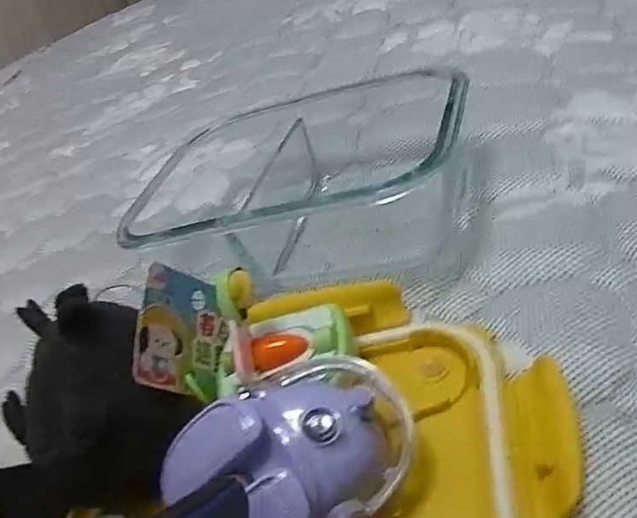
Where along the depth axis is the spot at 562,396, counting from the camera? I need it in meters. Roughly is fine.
0.21 meters
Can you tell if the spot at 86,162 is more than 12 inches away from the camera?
Yes
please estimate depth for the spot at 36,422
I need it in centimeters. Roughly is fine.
24 centimeters
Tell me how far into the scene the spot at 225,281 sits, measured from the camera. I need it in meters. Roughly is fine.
0.25 meters
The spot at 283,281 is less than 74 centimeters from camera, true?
Yes
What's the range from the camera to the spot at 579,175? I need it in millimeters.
328 millimeters
